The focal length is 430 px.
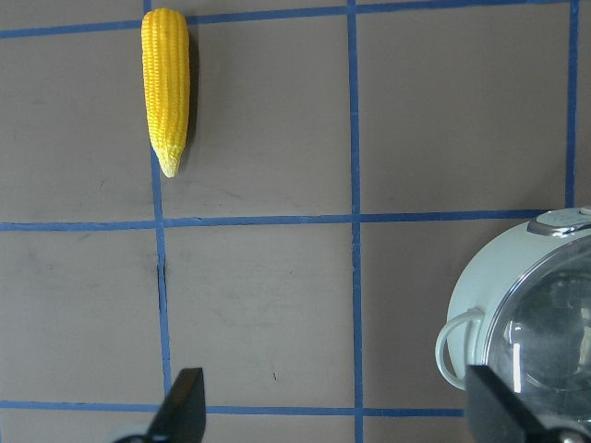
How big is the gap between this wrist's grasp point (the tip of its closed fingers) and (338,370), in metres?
0.383

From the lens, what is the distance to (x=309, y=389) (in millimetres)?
526

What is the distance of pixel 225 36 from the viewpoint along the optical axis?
49.9cm

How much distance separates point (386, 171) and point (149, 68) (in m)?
0.289

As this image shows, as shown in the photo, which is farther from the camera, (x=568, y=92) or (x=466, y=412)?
(x=568, y=92)

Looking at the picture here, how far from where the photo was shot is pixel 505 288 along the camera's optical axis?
1.213ft

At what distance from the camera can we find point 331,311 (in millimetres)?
515

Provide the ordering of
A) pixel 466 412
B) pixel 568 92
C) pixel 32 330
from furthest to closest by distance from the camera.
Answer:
1. pixel 32 330
2. pixel 568 92
3. pixel 466 412

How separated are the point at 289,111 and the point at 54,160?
299mm

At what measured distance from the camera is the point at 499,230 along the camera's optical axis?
1.607 ft

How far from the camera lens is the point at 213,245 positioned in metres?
0.521

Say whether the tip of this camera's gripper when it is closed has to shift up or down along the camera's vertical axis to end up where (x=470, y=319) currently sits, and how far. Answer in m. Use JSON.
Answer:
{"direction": "down", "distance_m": 0.032}

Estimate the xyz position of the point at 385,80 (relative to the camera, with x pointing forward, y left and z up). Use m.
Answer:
(0.487, -0.098, 0.160)

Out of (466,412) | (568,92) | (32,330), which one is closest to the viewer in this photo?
(466,412)

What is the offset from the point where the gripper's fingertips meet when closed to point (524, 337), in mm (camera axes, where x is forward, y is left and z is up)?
(277, -218, -61)

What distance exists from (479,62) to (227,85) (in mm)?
288

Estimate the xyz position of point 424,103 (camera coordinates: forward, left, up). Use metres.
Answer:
(0.485, -0.142, 0.133)

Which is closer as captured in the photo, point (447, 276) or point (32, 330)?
point (447, 276)

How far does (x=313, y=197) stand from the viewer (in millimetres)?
505

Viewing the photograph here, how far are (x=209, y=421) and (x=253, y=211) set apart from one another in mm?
273

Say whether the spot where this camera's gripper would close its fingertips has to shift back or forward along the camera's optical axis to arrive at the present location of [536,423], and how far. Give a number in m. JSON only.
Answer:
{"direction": "back", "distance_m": 0.049}

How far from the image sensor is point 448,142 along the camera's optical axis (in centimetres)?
48.7

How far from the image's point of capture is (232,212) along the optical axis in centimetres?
51.6

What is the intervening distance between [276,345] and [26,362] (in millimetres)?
332

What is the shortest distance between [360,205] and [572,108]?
0.257m

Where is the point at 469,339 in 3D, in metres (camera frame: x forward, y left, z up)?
(0.393, -0.157, -0.109)

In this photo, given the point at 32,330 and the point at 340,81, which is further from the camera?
the point at 32,330
